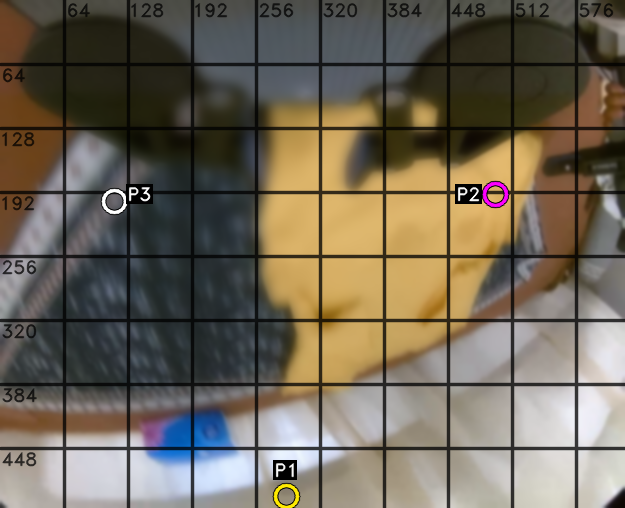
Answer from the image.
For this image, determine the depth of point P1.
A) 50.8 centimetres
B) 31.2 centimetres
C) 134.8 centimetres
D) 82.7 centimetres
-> B)
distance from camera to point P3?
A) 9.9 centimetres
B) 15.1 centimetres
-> B)
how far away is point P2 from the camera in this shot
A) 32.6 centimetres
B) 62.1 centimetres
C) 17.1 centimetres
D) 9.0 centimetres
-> A)
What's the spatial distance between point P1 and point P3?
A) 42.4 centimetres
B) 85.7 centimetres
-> A)
